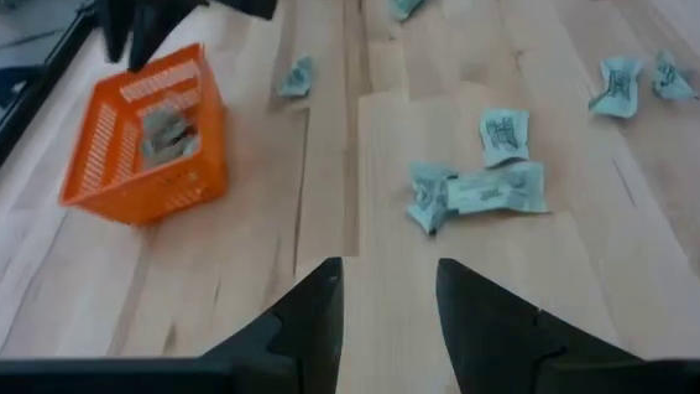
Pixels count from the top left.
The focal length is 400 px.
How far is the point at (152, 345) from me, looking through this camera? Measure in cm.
25.9 cm
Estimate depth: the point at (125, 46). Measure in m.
0.314 m
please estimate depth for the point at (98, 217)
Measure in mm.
347 mm
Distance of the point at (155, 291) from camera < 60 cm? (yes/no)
yes
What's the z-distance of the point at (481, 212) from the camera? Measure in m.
0.251 m
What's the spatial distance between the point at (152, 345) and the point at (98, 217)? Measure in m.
0.148 m
